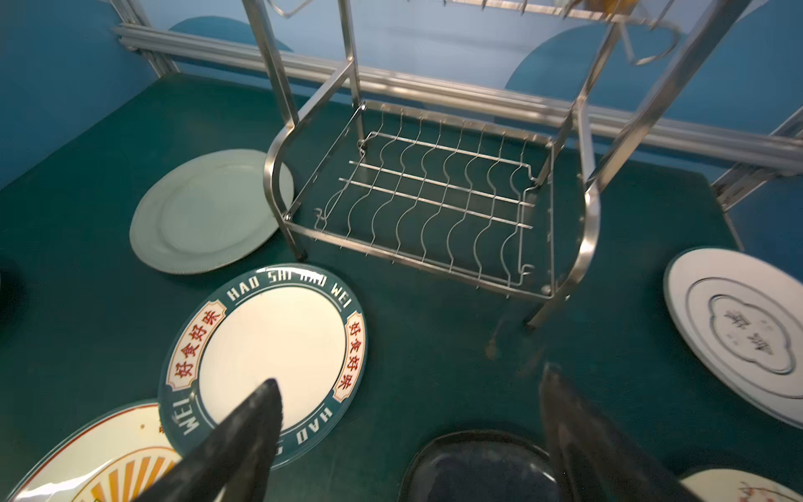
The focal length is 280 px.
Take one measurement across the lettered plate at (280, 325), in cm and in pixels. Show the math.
Physical size ≈ 20.0 cm
Opposite edges: (171, 348), (360, 376)
Apparent size = √((360 - 171)² + (376 - 348)²) = 191 px
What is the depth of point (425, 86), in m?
0.489
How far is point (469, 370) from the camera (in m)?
0.315
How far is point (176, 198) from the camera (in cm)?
43.4
